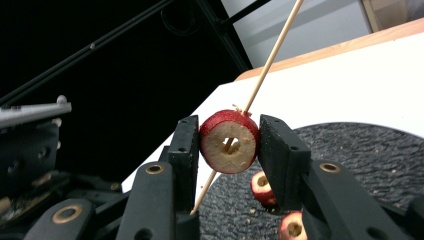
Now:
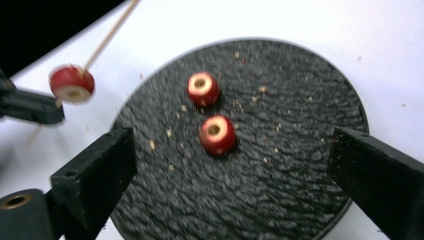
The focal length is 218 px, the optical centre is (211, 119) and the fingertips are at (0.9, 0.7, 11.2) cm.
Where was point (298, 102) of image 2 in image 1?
[380, 178]
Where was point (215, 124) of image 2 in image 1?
[294, 222]
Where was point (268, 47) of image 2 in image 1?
[319, 131]
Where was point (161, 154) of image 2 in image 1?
out of view
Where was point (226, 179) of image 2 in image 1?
out of view
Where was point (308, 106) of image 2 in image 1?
[396, 180]
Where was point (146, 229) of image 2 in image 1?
out of view
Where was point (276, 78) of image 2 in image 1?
[342, 159]
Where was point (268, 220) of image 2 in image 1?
out of view
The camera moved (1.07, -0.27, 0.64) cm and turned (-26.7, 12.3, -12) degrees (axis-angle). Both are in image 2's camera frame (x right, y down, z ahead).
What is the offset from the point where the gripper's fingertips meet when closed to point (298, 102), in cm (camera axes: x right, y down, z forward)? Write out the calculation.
Match in image 1: (380, 178)
Lens distortion: small
Without the rotation = (380, 178) rotated by (26.7, -12.3, 12) degrees = (307, 98)
Parallax in x = 307 - 298 = 9 px, too small to triangulate
Estimated depth ≈ 17.4 cm
Right of the camera = (x - centre x) * depth / focal length = (298 - 211) * 17.4 / 218 = 6.9 cm
Down from the camera = (y - centre y) * depth / focal length = (102 - 119) * 17.4 / 218 = -1.4 cm
From the fingertips = (right, down, depth) - fingertips = (6.9, -1.4, 17.4) - (0.9, 0.7, 11.2) = (6.0, -2.1, 6.2) cm
Between the fingers? no
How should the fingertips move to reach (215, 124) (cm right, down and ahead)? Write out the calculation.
Match in image 1: (294, 222)
Lens distortion: small, but there's too little parallax to triangulate reliably
Estimated depth ≈ 17.0 cm
Right of the camera = (x - centre x) * depth / focal length = (215 - 211) * 17.0 / 218 = 0.3 cm
Down from the camera = (y - centre y) * depth / focal length = (124 - 119) * 17.0 / 218 = 0.4 cm
From the fingertips = (right, down, depth) - fingertips = (0.3, 0.4, 17.0) - (0.9, 0.7, 11.2) = (-0.6, -0.3, 5.8) cm
Between the fingers? no
